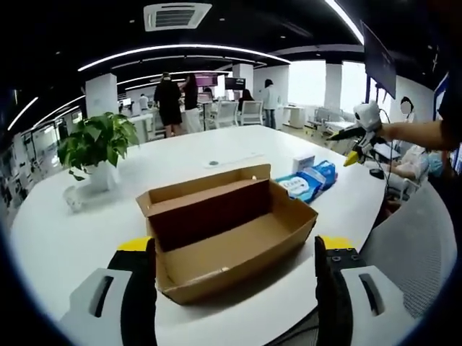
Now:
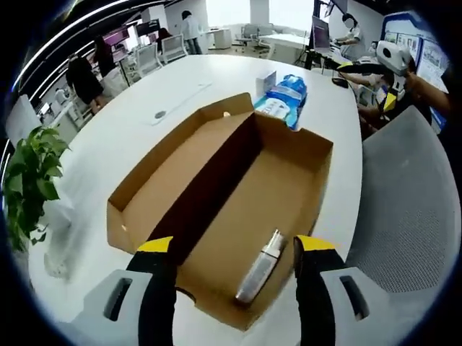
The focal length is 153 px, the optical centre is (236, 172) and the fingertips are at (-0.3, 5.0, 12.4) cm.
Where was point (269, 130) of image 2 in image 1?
[276, 197]
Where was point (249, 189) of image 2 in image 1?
[243, 232]
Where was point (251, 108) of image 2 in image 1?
[268, 176]
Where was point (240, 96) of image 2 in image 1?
[264, 166]
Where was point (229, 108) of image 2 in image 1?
[256, 173]
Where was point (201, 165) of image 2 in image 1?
[213, 195]
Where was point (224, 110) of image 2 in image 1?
[253, 174]
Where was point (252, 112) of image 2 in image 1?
[267, 179]
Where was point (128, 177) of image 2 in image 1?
[169, 187]
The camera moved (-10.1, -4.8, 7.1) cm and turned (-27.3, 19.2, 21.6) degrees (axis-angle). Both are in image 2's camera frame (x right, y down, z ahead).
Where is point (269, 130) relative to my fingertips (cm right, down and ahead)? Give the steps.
Match in image 1: (276, 197)
Lens distortion: small
Corrected for the turn = (276, 197) rotated by (27.3, -19.2, -21.6) degrees = (217, 116)
Parallax in x = 217 - 269 = -52 px
Pixels from centre = 217 - 236 = -19 px
Depth = (focal length * move right - pixels from centre * move ahead) / parallax = (153 * (-10.1) - (-19) * 7.1) / (-52) = (-1545.3 - (-134.9)) / (-52) = -1410.4 / (-52) = 27.1 cm
Right of the camera: about 6.2 cm
Down from the camera: about -7.6 cm
From the fingertips = (right, down, depth) - fingertips = (6.2, -7.6, 27.1) - (-0.3, 5.0, 12.4) = (6.5, -12.6, 14.7) cm
Would the fingertips close on that exact spot? no
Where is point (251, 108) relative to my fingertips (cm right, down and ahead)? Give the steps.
Match in image 1: (268, 176)
Lens distortion: small
Corrected for the turn = (268, 176) rotated by (27.3, -19.2, -21.6) degrees = (201, 96)
Parallax in x = 201 - 251 = -50 px
Pixels from centre = 201 - 236 = -35 px
Depth = (focal length * move right - pixels from centre * move ahead) / parallax = (153 * (-10.1) - (-35) * 7.1) / (-50) = (-1545.3 - (-248.5)) / (-50) = -1296.8 / (-50) = 25.9 cm
Right of the camera: about 2.7 cm
Down from the camera: about -11.5 cm
From the fingertips = (right, down, depth) - fingertips = (2.7, -11.5, 25.9) - (-0.3, 5.0, 12.4) = (3.0, -16.5, 13.5) cm
Would the fingertips close on that exact spot? no
